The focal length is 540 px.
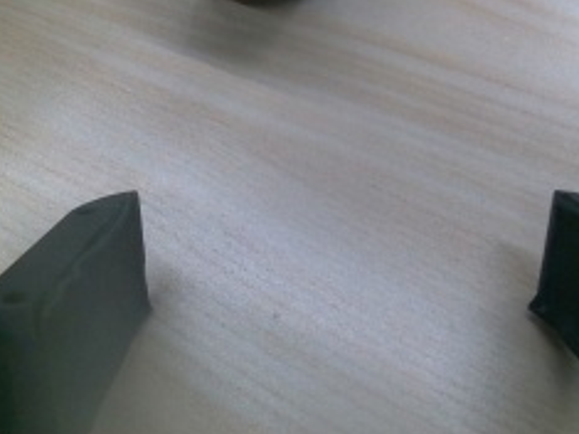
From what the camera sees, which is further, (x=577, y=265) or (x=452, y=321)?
(x=452, y=321)

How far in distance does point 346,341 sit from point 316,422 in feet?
0.05

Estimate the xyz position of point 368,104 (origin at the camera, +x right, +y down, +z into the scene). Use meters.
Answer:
(0.019, -0.027, 0.128)

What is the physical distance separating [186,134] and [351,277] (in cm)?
5.1

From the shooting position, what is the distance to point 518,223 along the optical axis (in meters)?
0.11

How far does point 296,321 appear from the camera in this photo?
0.11 m

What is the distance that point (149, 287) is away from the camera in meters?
0.11

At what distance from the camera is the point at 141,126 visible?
0.413 ft

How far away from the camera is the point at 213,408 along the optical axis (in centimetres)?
9.9

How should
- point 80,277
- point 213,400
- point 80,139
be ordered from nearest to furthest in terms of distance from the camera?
point 80,277 → point 213,400 → point 80,139

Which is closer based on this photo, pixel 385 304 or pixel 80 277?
pixel 80 277

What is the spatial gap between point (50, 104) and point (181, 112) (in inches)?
1.26

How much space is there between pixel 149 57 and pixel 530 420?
4.61 inches

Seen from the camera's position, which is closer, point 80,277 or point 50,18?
point 80,277

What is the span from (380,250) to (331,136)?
0.03m

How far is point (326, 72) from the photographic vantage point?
0.13 meters

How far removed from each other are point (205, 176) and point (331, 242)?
0.105 ft

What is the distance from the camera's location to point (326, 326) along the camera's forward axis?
105 millimetres

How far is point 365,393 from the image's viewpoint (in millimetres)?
100

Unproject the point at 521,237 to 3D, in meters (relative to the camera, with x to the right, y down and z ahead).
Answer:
(0.049, 0.004, 0.112)

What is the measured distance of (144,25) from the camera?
0.14 meters

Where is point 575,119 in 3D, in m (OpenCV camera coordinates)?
(0.068, -0.023, 0.125)

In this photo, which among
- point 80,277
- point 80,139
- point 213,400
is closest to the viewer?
point 80,277
